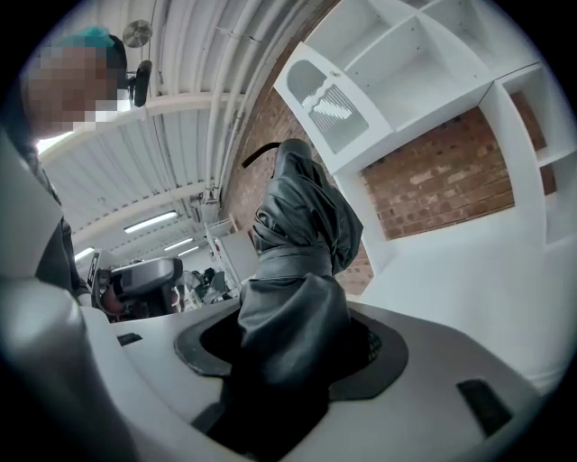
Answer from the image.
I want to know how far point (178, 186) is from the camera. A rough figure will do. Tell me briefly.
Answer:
That's 7 feet.
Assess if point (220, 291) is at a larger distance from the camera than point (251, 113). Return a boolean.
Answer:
True
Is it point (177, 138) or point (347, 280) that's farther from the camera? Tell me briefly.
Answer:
Probably point (177, 138).
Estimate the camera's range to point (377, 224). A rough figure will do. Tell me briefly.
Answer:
Around 2 feet.
